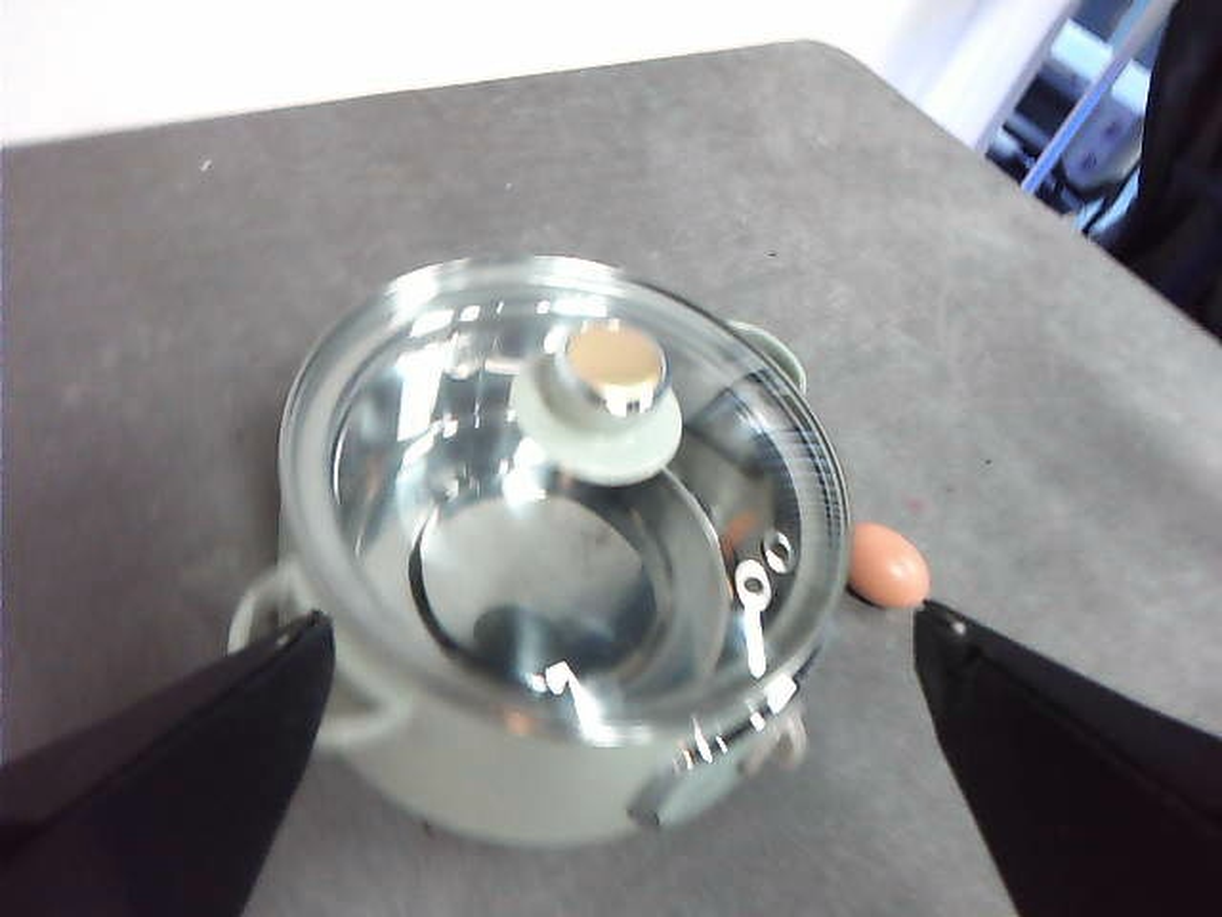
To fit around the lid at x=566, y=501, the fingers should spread 0.24 m.
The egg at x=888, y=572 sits 0.51 m from the camera.
